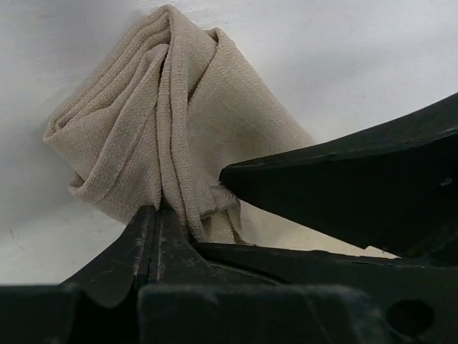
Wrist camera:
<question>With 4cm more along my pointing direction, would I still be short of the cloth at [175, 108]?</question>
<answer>No.</answer>
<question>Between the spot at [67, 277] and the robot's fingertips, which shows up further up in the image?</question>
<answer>The robot's fingertips.</answer>
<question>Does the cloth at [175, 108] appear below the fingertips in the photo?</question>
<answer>No.</answer>
